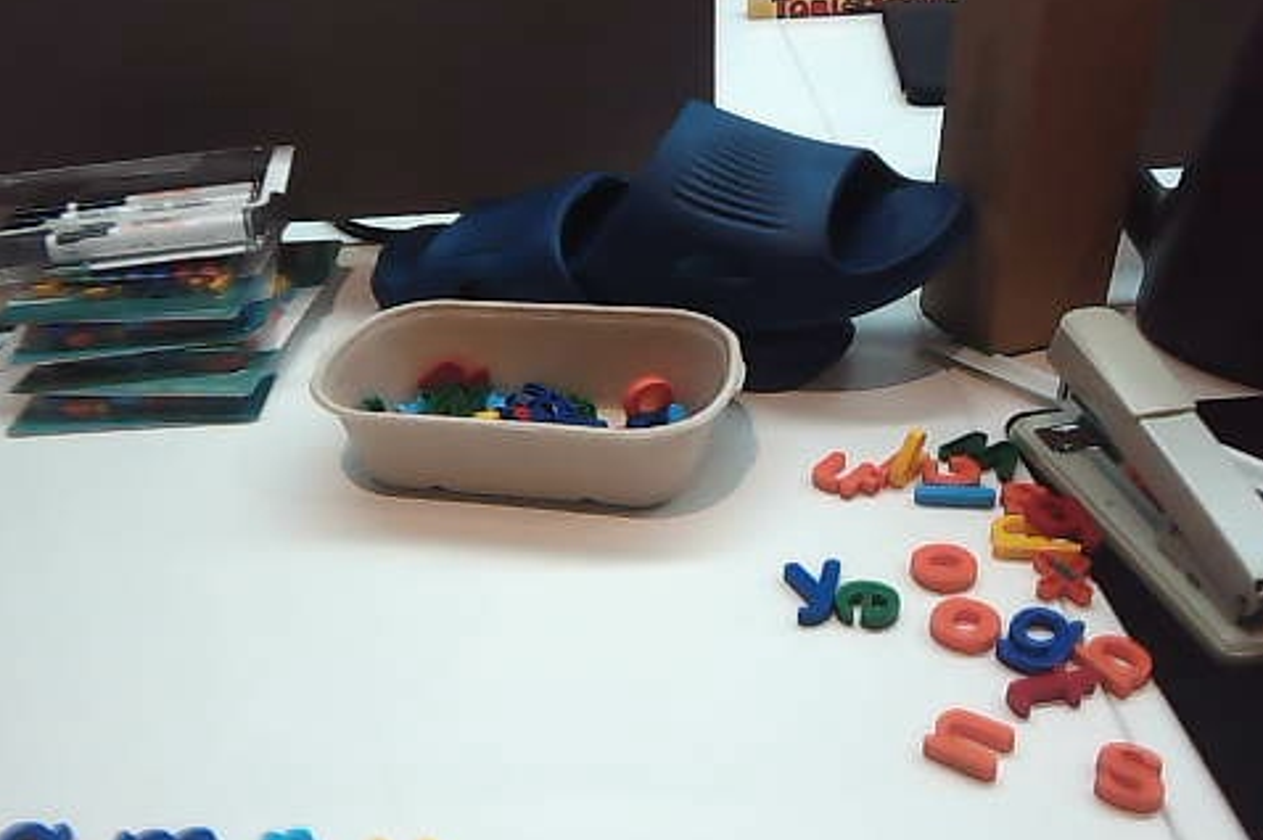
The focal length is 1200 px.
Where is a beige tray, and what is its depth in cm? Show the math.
Pixel: (582, 350)
Edges: (313, 382), (718, 413)
Apparent size = √((718 − 313)² + (413 − 382)²) = 406 px
True size ≈ 18.1 cm
Depth = focal length × true size / apparent size = 1200 × 18.1 / 406 = 53.5 cm
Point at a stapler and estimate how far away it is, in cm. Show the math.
Pixel: (1129, 447)
Edges: (1111, 545), (1225, 454)
Apparent size = √((1225 − 1111)² + (545 − 454)²) = 146 px
True size ≈ 5.2 cm
Depth = focal length × true size / apparent size = 1200 × 5.2 / 146 = 42.7 cm
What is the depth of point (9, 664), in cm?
46.5
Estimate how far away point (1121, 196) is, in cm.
56.7
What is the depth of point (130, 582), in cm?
50.3
